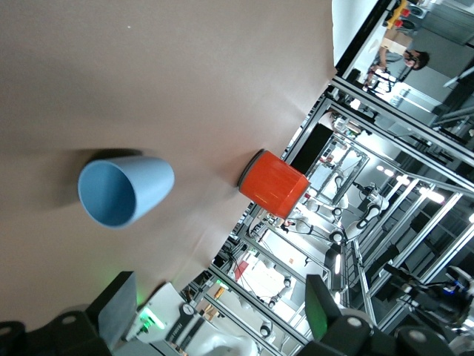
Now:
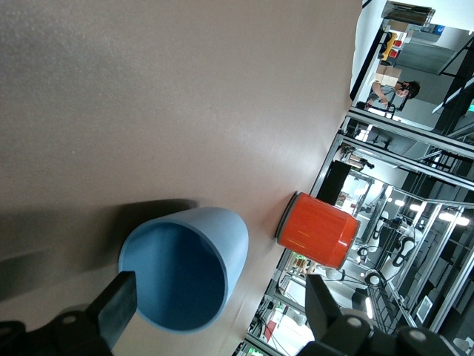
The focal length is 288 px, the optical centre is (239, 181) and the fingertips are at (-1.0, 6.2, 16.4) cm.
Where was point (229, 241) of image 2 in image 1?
[148, 181]
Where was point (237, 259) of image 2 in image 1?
[151, 194]
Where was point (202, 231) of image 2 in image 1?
[125, 172]
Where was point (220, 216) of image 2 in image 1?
[148, 163]
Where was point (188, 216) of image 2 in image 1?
[122, 160]
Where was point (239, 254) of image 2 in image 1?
[155, 190]
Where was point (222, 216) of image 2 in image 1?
[150, 164]
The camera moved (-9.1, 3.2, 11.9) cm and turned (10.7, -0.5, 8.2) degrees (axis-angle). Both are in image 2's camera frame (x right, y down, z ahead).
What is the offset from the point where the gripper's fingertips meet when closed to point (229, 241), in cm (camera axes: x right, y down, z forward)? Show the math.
Match in image 1: (148, 181)
Lens distortion: small
With the camera's turn undone = (148, 181) rotated by (-10.7, 0.5, -8.2) degrees = (154, 248)
Parallax in x = 154 - 229 = -75 px
Pixels from centre = 154 - 239 = -85 px
Depth = (focal length * move right - pixels from centre * move ahead) / parallax = (288 * (-9.1) - (-85) * 11.9) / (-75) = (-2620.8 - (-1011.5)) / (-75) = -1609.3 / (-75) = 21.5 cm
Right of the camera = (x - centre x) * depth / focal length = (229 - 239) * 21.5 / 288 = -0.7 cm
Down from the camera = (y - centre y) * depth / focal length = (241 - 181) * 21.5 / 288 = 4.5 cm
From the fingertips = (right, down, depth) - fingertips = (-0.7, 4.5, 21.5) - (-1.0, 6.2, 16.4) = (0.3, -1.7, 5.1) cm
Between the fingers? no
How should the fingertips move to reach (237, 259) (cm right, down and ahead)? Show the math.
Match in image 1: (151, 194)
Lens distortion: small
With the camera's turn undone = (151, 194) rotated by (-10.7, 0.5, -8.2) degrees = (158, 261)
Parallax in x = 158 - 237 = -79 px
Pixels from centre = 158 - 239 = -81 px
Depth = (focal length * move right - pixels from centre * move ahead) / parallax = (288 * (-9.1) - (-81) * 11.9) / (-79) = (-2620.8 - (-963.9)) / (-79) = -1656.9 / (-79) = 21.0 cm
Right of the camera = (x - centre x) * depth / focal length = (237 - 239) * 21.0 / 288 = -0.1 cm
Down from the camera = (y - centre y) * depth / focal length = (259 - 181) * 21.0 / 288 = 5.7 cm
From the fingertips = (right, down, depth) - fingertips = (-0.1, 5.7, 21.0) - (-1.0, 6.2, 16.4) = (0.9, -0.5, 4.6) cm
Between the fingers? no
